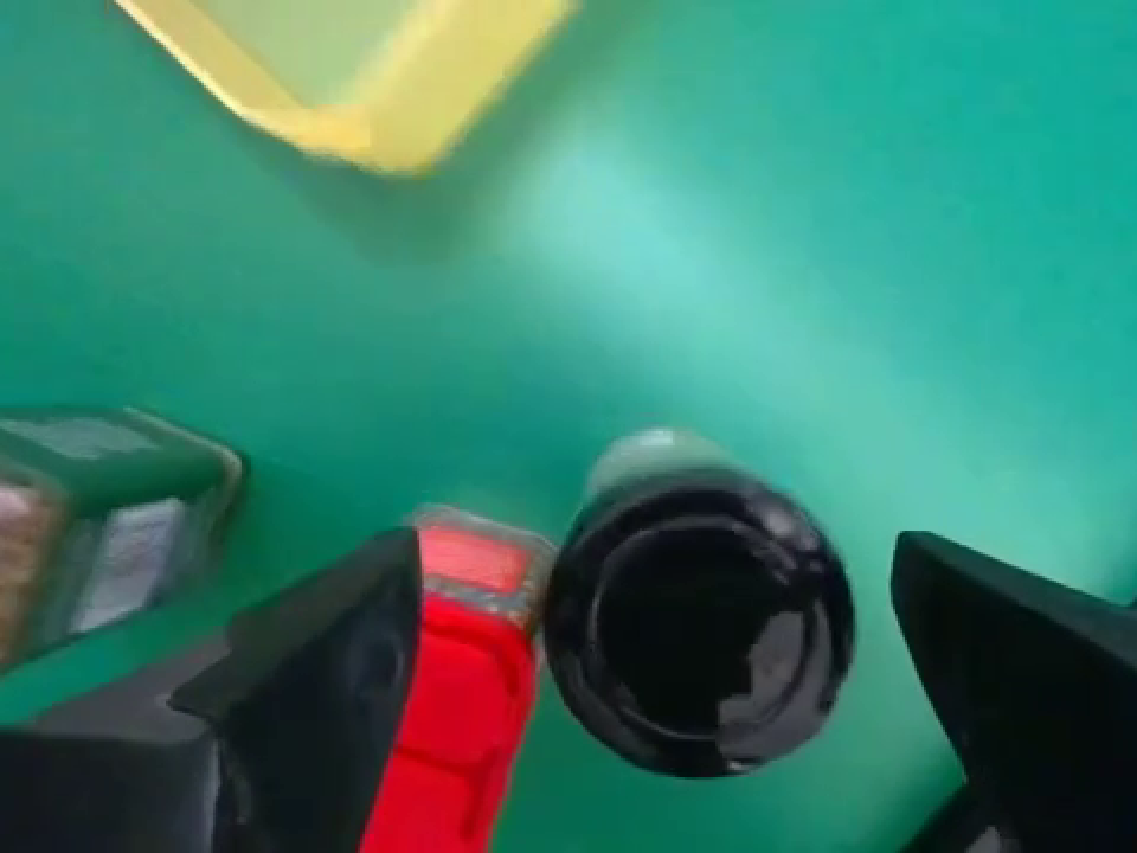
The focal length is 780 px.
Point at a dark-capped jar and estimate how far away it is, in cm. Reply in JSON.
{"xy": [699, 629], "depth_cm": 12.0}
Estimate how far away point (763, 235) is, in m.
0.208
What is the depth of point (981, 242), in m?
0.205
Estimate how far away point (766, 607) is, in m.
0.120
